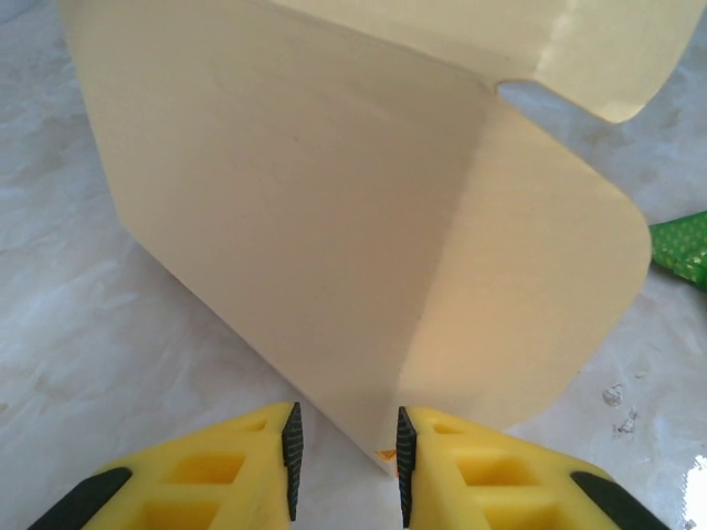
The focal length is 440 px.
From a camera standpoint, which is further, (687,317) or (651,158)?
(651,158)

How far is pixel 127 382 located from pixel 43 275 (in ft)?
0.292

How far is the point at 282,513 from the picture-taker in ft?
0.250

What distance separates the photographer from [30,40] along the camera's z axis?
1.273 feet

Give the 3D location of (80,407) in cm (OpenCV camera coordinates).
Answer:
(-11.3, 5.9, 18.3)

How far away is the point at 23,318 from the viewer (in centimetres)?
21.3

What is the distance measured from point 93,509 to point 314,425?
0.121 m

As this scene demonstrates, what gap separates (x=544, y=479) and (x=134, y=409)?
169 mm

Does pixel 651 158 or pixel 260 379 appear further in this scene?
pixel 651 158

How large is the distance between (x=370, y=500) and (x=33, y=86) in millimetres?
390

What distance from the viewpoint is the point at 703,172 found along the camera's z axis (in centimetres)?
22.0

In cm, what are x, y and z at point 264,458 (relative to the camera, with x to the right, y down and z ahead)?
(-1.3, 2.9, 6.7)

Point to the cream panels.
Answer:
(330,199)

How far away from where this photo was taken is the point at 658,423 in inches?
6.14

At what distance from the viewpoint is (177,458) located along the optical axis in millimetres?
68

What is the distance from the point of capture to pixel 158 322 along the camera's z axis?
0.204 m

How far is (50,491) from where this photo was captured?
0.165 metres

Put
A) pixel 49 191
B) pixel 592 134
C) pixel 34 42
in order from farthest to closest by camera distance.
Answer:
pixel 34 42 → pixel 49 191 → pixel 592 134
